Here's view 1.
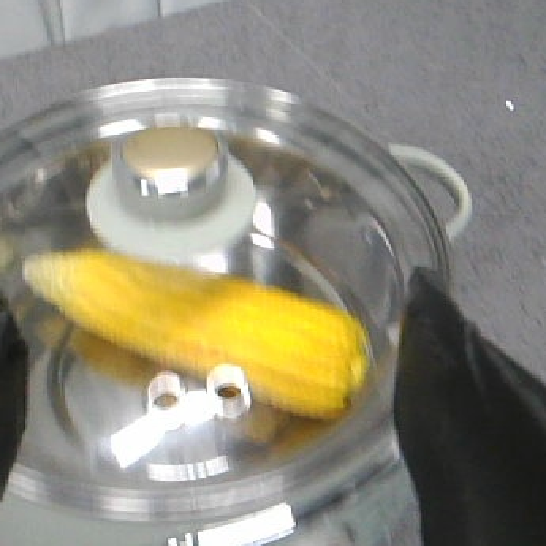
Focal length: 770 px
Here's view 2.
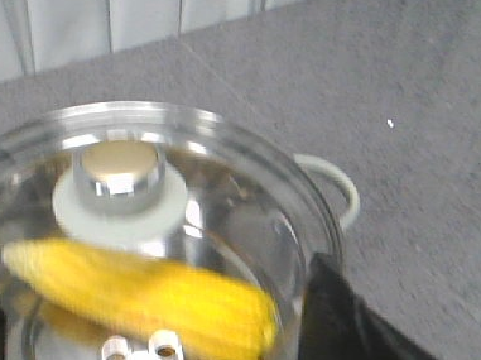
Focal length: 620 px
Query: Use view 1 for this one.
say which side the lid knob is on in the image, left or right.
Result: left
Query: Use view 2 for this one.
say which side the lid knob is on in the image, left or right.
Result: left
